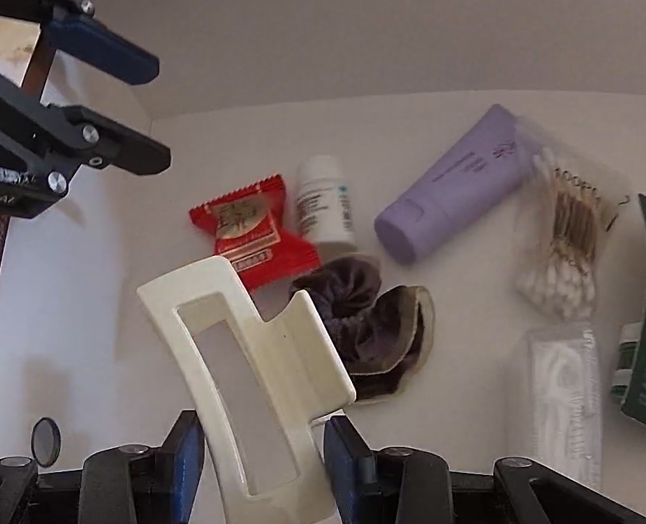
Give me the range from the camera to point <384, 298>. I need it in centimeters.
22.1 centimeters
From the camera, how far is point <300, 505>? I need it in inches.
4.7 inches
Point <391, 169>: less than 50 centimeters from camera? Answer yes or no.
yes
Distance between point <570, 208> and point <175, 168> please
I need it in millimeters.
209 millimeters
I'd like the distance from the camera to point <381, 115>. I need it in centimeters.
29.3 centimeters
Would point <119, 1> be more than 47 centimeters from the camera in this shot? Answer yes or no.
no
